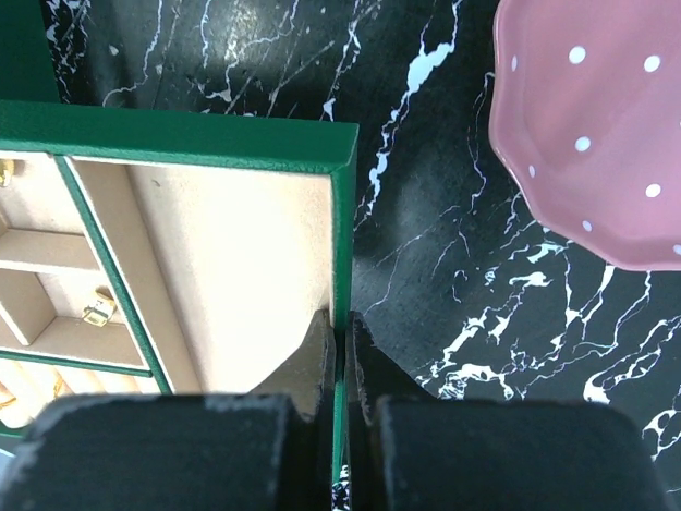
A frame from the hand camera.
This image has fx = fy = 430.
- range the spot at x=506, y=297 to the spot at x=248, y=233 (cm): 19
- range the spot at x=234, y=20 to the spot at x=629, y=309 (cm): 28
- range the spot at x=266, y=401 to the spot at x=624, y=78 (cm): 23
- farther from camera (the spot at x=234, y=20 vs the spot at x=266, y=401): spot at x=234, y=20
